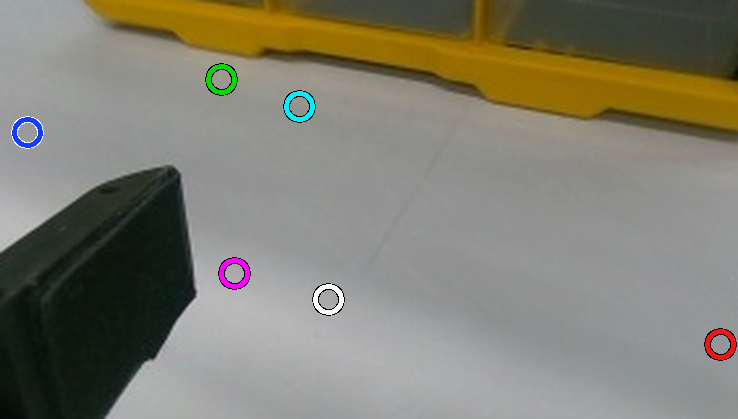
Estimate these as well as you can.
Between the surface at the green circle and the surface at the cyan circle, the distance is 5.7 cm.
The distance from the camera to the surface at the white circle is 19.7 cm.
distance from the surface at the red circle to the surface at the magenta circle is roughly 16.2 cm
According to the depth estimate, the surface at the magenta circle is 20.9 cm from the camera.
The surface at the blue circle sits 28.9 cm from the camera.
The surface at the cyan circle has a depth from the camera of 28.9 cm.
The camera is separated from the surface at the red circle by 16.9 cm.
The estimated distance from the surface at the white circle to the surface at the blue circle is 19.0 cm.
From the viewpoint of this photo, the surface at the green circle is 31.6 cm away.
